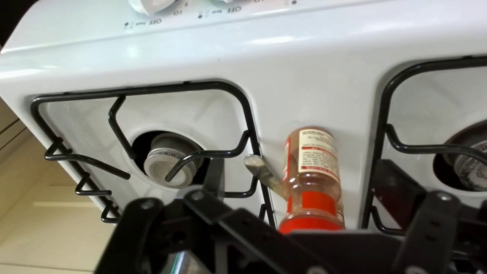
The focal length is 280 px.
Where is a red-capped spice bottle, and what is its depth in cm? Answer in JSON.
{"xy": [312, 187], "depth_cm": 19.3}
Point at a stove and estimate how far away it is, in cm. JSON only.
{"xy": [218, 72], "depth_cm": 21.9}
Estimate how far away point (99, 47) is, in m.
0.243
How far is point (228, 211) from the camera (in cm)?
9.8
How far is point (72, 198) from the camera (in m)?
1.233
